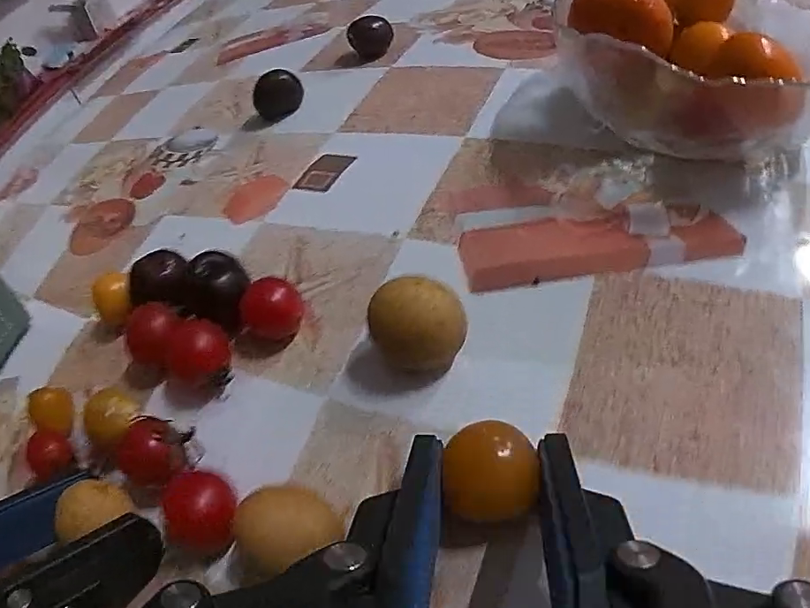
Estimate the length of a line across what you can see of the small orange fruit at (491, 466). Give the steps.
Actual size ≈ 2.4 cm
Opposite edges: (491, 420), (491, 527)
Size in the image = 527 - 420 = 107 px
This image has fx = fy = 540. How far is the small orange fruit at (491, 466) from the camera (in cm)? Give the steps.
Depth = focal length · actual size / size in the image = 540 · 2.4 / 107 = 12.1 cm
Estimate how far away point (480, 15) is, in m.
0.304
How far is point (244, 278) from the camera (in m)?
0.164
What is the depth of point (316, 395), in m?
0.152
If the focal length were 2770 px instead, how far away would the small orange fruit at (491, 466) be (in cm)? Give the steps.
Depth = focal length · actual size / size in the image = 2770 · 2.4 / 107 = 62.1 cm
